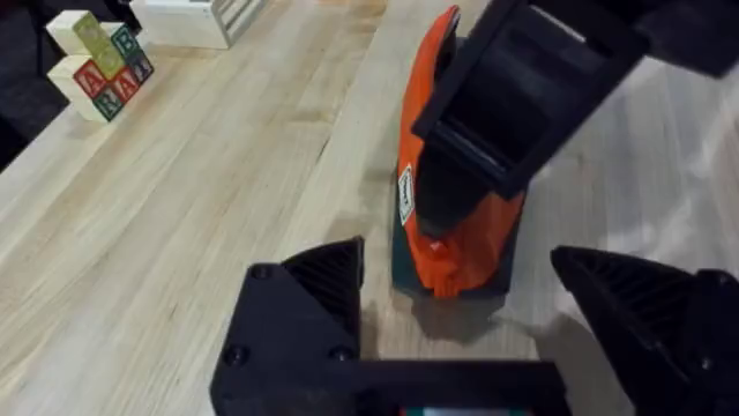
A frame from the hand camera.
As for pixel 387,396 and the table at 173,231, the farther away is the table at 173,231.
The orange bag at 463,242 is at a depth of 23.3 cm.
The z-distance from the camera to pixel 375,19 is 49.0 cm.
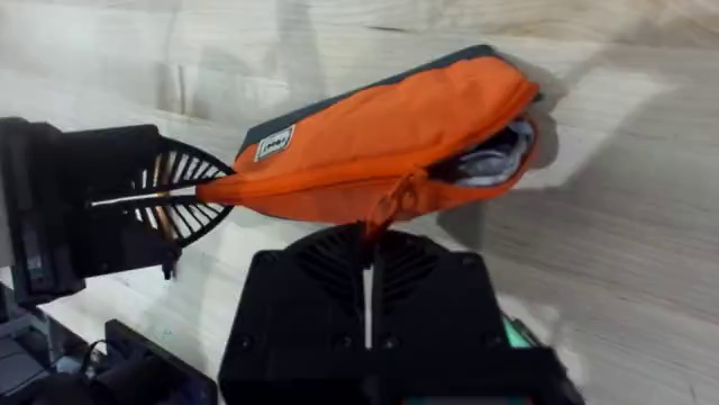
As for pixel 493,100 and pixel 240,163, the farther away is pixel 240,163.
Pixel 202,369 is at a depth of 46.9 cm.
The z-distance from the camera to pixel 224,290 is 42.3 cm.
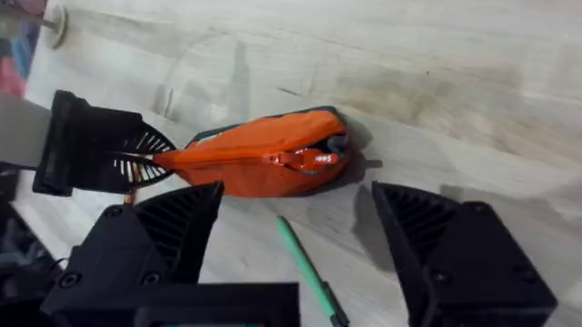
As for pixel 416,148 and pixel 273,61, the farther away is pixel 273,61.
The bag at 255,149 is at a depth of 29.6 cm.
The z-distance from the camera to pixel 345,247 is 33.4 cm.
